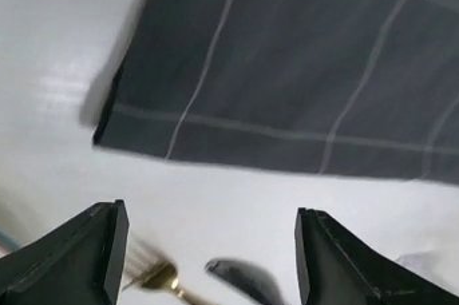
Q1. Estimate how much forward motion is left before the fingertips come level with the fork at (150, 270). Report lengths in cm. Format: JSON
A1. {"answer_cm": 6.0}

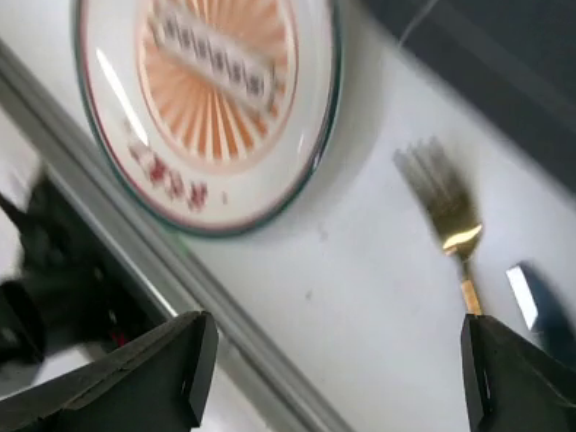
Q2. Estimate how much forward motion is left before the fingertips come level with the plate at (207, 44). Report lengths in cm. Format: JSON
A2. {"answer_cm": 21.4}

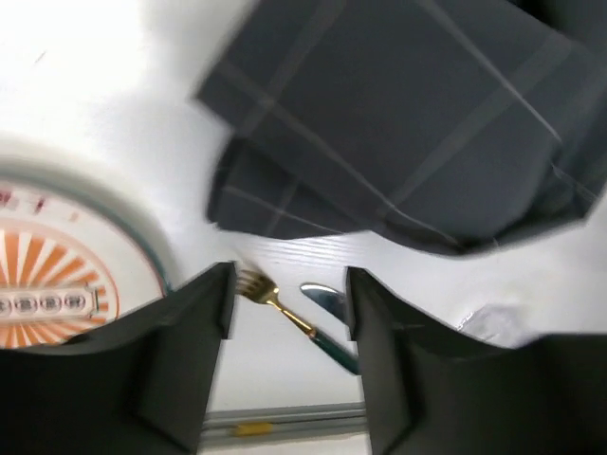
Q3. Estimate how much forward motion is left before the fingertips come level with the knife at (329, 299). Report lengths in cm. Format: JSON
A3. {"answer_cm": 7.8}

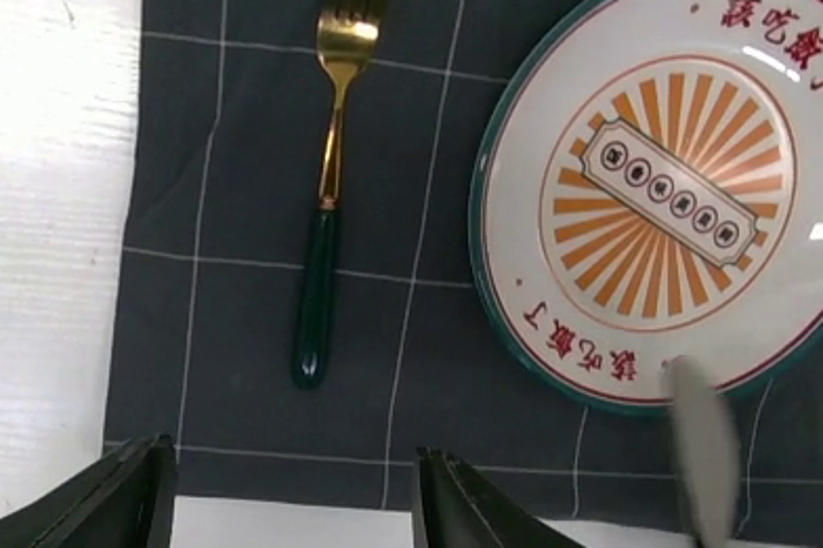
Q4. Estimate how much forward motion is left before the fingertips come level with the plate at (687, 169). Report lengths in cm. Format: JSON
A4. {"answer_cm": 22.4}

